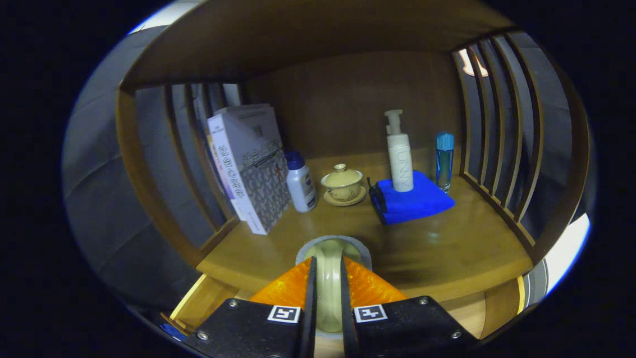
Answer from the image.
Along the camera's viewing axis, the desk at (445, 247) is 8 in out.
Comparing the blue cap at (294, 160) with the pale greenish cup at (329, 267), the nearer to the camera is the pale greenish cup.
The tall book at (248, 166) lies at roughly 11 in from the camera.
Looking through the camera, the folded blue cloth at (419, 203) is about 11 in away.
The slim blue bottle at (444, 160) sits 11 in from the camera.
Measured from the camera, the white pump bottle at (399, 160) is 13 in away.
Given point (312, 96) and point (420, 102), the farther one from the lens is point (312, 96).
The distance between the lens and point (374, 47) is 11 in.
